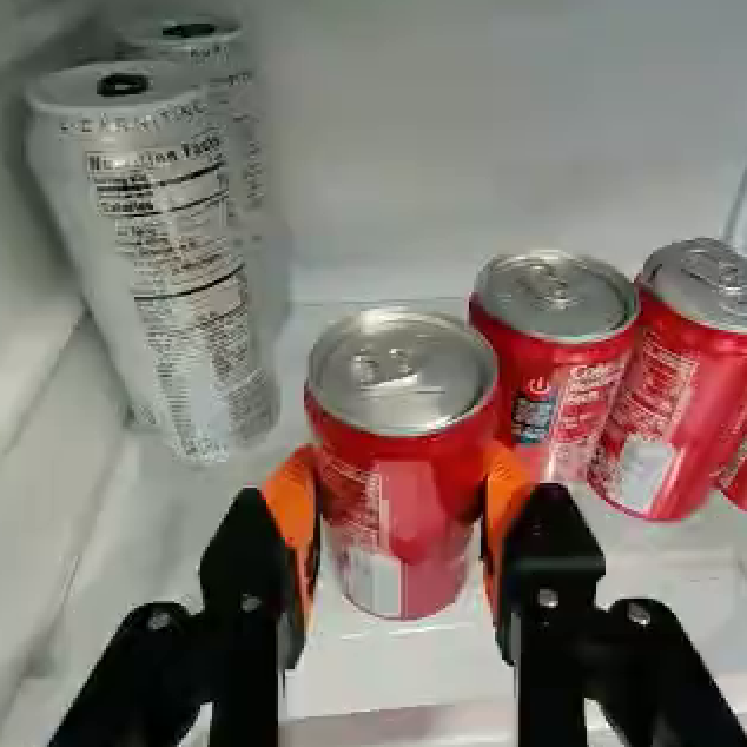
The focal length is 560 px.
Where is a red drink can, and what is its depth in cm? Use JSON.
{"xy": [404, 382], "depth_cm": 12.5}
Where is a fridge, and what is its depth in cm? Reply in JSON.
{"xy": [611, 20], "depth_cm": 29.2}
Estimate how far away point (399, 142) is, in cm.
32.3
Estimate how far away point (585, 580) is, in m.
0.119
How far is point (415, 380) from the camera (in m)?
0.126
